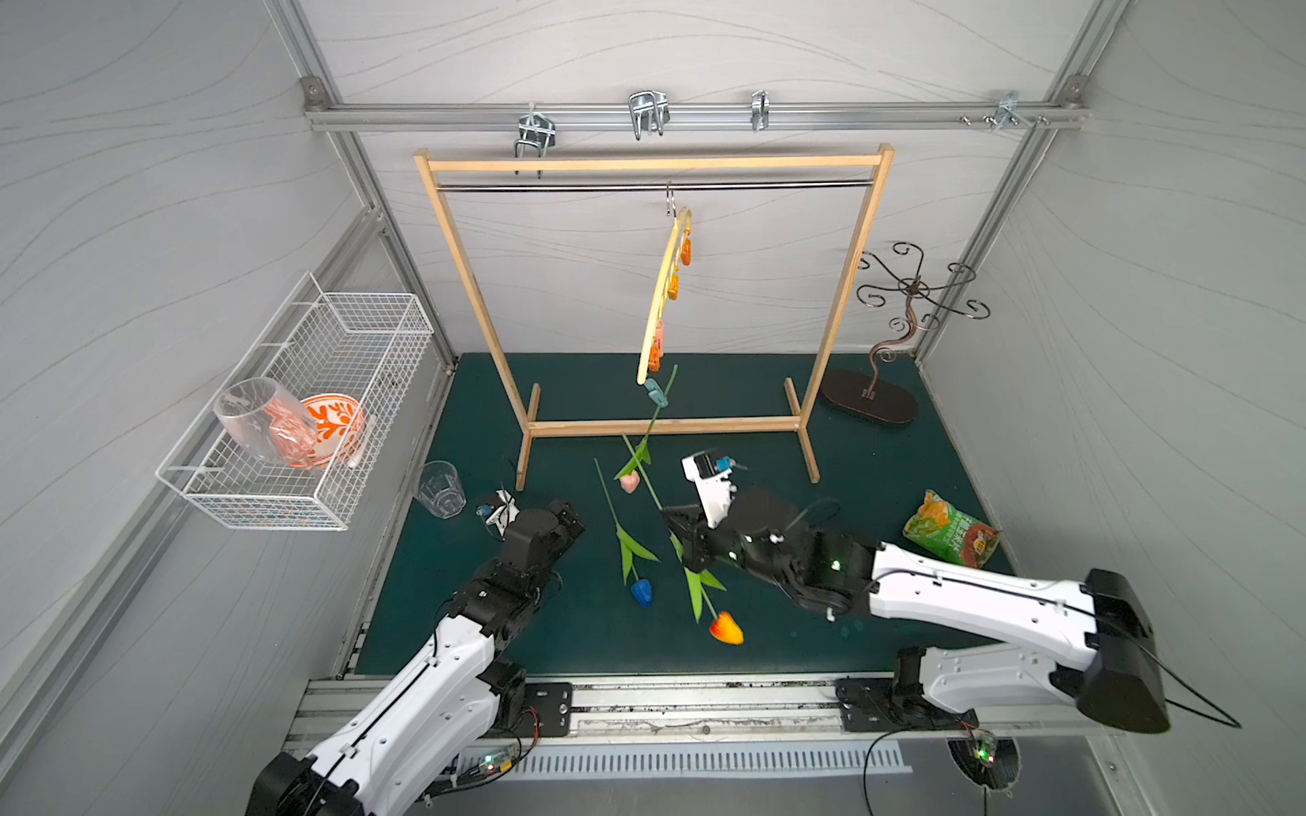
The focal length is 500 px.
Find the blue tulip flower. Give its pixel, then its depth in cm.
(643, 591), 83.9 cm
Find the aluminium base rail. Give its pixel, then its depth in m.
(643, 712), 0.762 m
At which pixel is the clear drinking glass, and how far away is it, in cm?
(441, 491), 98.8 cm
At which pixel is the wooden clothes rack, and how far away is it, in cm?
(797, 425), 108.2 cm
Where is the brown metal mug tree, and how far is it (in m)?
(846, 391), 1.145 m
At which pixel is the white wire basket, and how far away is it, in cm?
(349, 361), 78.9 cm
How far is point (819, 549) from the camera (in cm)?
55.3
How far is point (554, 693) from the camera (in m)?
0.762
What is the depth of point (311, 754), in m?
0.431
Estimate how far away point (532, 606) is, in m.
0.630
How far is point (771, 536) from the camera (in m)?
0.507
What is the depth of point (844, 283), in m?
0.791
